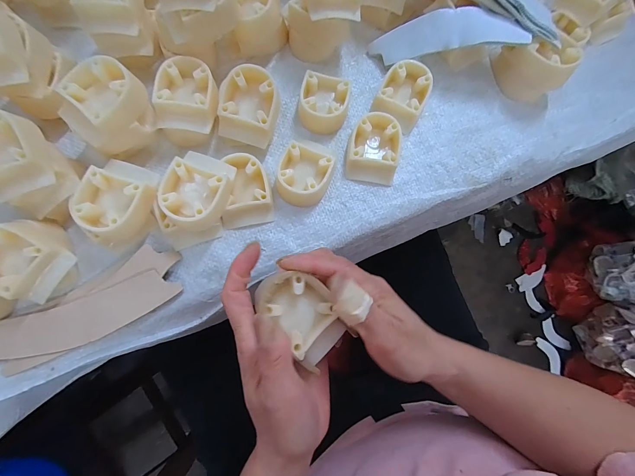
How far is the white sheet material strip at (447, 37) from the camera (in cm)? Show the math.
Edge pixels: (367, 50), (519, 26)
Physical size: about 14.6 cm
Size in the image = sqrt((519 - 367)^2 + (50 - 26)^2) = 154 px
Focal length: about 300 px
Depth = focal length * physical size / size in the image = 300 * 14.6 / 154 = 28.4 cm
